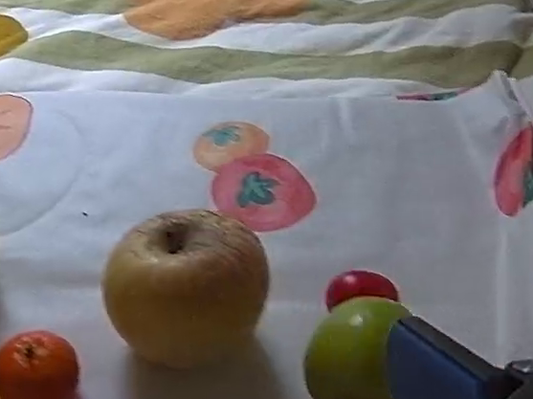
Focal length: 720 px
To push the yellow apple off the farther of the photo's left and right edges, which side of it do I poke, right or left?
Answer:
left
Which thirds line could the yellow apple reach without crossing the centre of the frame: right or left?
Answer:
left
